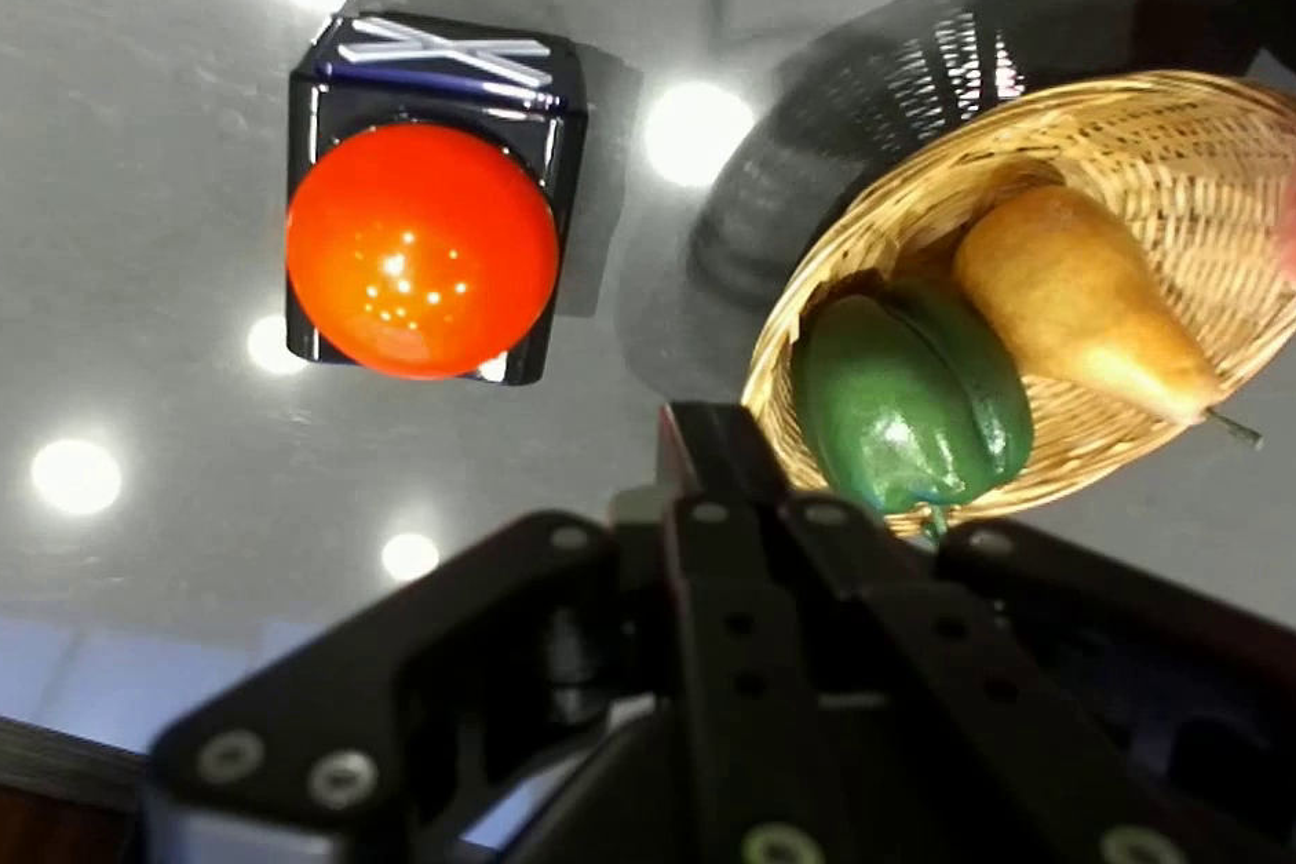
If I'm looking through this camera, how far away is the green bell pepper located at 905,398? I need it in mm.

About 363 millimeters.

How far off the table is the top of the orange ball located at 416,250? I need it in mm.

It reaches 111 millimeters.

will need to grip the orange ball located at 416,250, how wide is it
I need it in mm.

The orange ball located at 416,250: about 85 millimeters.

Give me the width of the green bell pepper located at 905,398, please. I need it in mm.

Close to 80 millimeters.

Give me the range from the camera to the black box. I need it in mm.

320 millimeters or so.

